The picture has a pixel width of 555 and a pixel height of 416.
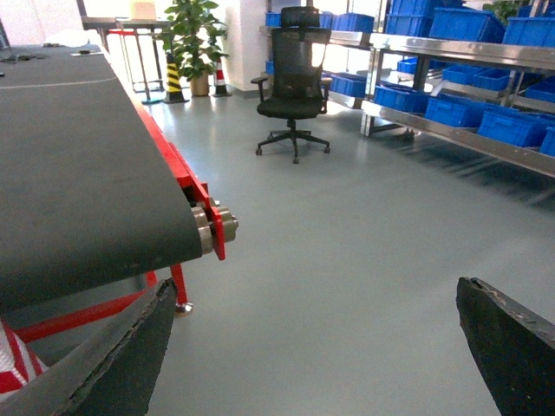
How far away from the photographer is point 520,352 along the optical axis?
78 mm

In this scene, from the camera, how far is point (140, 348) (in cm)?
7.8

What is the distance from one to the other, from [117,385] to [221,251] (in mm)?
541

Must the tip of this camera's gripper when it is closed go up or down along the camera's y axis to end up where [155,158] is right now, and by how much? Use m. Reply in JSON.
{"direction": "up", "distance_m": 0.150}

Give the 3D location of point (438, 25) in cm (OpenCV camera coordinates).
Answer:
(105.4, -129.0, 236.2)

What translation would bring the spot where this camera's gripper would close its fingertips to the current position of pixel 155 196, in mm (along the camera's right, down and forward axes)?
(-238, -56, 525)

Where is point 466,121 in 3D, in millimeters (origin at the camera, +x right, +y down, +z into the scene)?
(1325, -676, 2520)

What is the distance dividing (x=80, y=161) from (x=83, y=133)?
20.7 centimetres

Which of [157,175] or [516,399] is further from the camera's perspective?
[157,175]

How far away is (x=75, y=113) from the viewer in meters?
1.10

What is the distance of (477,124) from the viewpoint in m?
2.57

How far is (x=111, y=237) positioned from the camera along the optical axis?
52.9 centimetres

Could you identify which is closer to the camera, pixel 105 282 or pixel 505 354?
pixel 505 354

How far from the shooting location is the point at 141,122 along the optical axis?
101.5 centimetres

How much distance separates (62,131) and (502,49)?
2347 millimetres

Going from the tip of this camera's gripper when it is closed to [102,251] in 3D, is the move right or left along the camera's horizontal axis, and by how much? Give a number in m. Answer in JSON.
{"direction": "left", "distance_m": 0.277}

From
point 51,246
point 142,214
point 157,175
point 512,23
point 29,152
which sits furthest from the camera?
point 512,23

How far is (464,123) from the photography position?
2.52 m

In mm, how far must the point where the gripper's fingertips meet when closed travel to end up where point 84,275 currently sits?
511

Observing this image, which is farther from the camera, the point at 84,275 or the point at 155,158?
the point at 155,158

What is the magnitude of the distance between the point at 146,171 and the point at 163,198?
0.14 meters

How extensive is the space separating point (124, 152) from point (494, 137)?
7.762ft

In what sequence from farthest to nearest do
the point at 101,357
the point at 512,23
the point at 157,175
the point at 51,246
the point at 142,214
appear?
the point at 512,23, the point at 157,175, the point at 142,214, the point at 51,246, the point at 101,357

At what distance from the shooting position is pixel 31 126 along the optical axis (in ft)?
3.22

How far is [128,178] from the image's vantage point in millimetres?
688

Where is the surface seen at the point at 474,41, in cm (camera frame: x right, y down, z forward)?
(122.4, -111.3, 222.0)

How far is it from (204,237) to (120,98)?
3.134 ft
